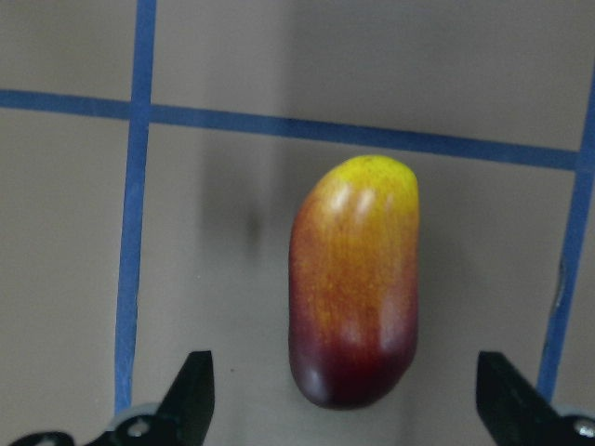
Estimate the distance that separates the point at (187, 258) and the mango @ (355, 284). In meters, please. 0.100 meters
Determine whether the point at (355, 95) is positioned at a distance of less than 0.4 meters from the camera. yes
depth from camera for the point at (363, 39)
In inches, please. 8.3 inches
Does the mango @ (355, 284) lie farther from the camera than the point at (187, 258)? no
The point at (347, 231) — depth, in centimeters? 17.4 centimeters
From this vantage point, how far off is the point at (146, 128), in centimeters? 22.1 centimeters
